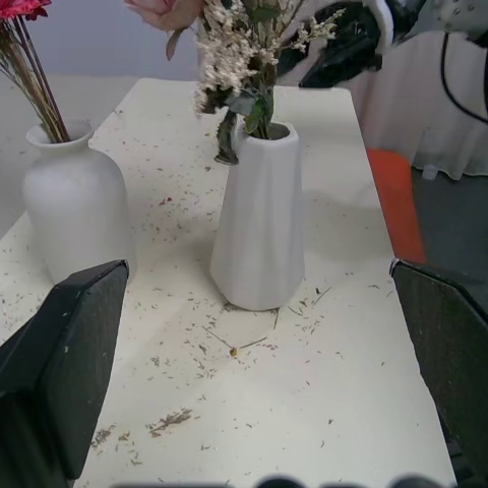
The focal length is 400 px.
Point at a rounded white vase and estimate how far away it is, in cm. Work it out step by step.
Location: (73, 207)
Edge pixels: (25, 209), (125, 193)
Span in pixels = √((125 − 25)² + (209 − 193)²) = 101 px
Real span ≈ 7.0 cm
Depth = focal length × real span / span in pixels = 400 × 7.0 / 101 = 27.7 cm
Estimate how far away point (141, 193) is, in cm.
44.5
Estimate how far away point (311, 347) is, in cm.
29.7
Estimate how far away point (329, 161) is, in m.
0.513
